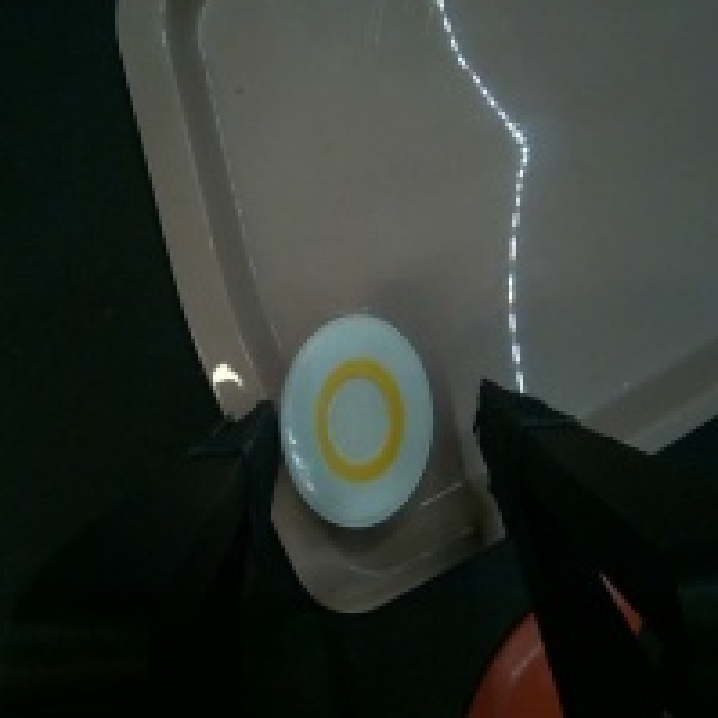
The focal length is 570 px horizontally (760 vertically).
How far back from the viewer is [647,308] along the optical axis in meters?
0.192

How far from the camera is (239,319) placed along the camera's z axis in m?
0.178

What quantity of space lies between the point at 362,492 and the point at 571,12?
0.140 meters

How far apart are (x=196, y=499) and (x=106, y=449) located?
4.03 inches

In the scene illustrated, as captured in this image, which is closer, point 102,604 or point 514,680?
point 102,604

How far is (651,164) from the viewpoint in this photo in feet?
0.630

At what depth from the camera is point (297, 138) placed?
18.4cm

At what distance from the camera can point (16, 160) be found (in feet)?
0.587

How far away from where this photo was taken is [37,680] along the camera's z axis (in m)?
0.069

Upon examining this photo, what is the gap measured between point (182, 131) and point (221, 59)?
2.4 centimetres

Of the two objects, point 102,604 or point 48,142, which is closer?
point 102,604

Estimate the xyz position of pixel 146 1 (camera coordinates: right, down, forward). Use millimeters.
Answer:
(-67, -84, 174)

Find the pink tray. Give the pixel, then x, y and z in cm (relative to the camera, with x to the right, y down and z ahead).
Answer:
(575, 149), at (7.3, -5.3, 19.0)

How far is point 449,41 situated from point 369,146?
37 millimetres

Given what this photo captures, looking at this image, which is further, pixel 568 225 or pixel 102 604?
pixel 568 225

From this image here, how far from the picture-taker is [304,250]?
0.185 metres

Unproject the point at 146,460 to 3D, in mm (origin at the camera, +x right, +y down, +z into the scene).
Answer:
(-69, 25, 182)

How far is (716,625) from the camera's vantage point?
7.2 cm
